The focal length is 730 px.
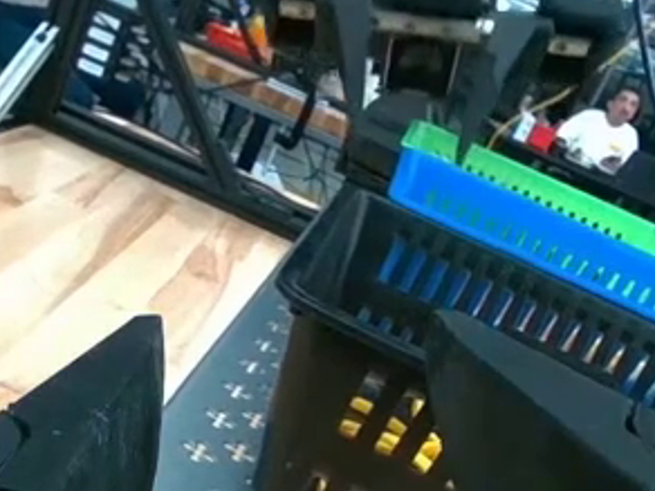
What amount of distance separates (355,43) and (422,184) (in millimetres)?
91

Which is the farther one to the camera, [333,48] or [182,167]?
[182,167]

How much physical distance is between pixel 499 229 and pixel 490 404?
0.794ft

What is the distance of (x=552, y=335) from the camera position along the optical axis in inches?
9.00

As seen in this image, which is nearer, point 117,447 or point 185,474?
point 117,447

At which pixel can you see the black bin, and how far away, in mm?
(324,442), 145 mm

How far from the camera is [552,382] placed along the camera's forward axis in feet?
0.283

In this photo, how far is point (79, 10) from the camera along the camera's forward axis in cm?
71.2

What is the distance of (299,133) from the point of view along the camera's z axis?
171.8 cm

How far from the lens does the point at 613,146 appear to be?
4.402m

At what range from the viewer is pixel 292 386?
0.467 ft

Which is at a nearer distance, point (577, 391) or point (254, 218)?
point (577, 391)

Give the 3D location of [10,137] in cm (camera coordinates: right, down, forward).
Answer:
(-31.1, -10.5, 68.1)

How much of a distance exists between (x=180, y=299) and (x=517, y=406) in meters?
0.470

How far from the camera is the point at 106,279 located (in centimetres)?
51.3

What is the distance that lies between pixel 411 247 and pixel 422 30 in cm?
20.4

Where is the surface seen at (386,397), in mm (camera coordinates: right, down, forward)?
(11, 29, 141)

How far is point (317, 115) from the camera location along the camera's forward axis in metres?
1.714
